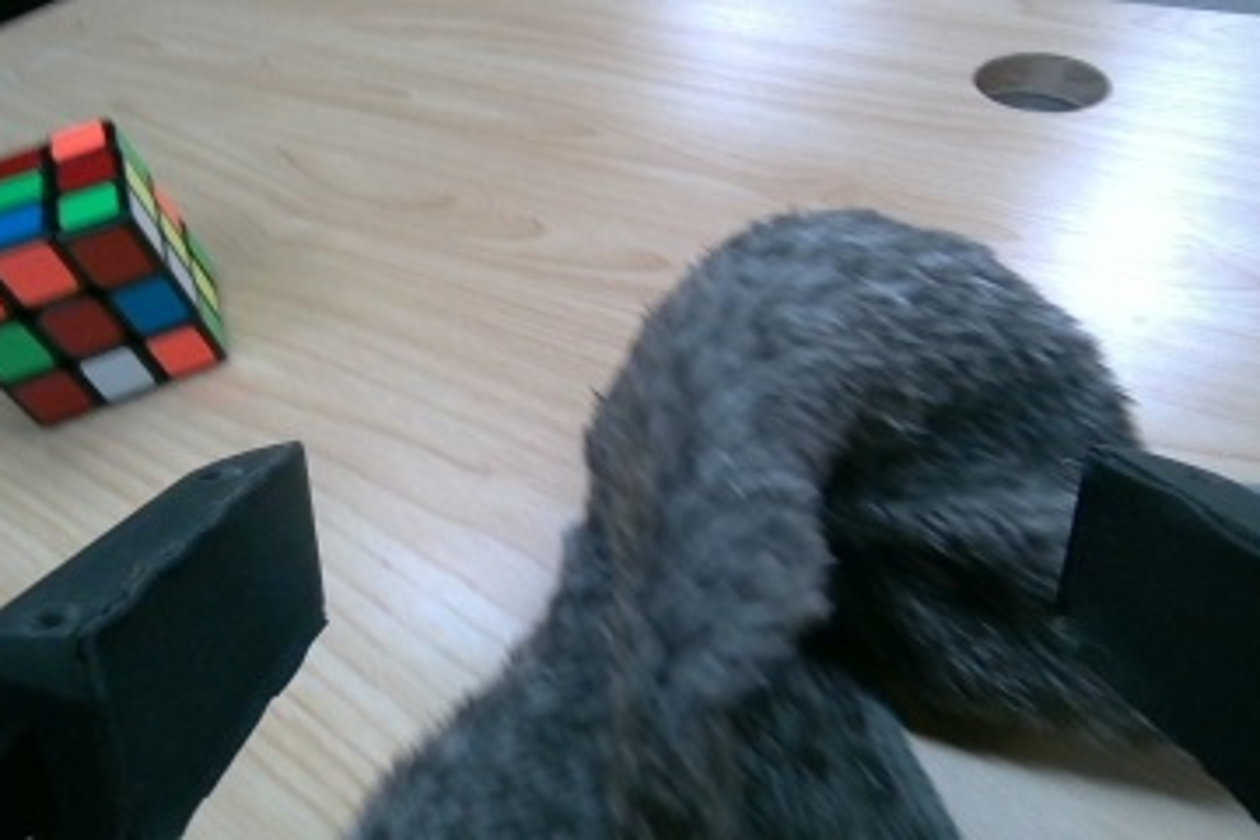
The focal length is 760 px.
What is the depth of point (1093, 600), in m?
0.083
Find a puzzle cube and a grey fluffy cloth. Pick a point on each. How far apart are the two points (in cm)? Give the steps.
Puzzle cube: at (50, 267), depth ≈ 19.6 cm
Grey fluffy cloth: at (876, 428), depth ≈ 11.9 cm
Offset across the image ≈ 19.3 cm
Depth offset = 19.6 - 11.9 = 7.7 cm
Distance = sqrt(offset across the image^2 + depth offset^2) = sqrt(19.3^2 + 7.7^2) = 20.8 cm
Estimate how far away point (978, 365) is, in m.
0.122
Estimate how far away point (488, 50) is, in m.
0.368
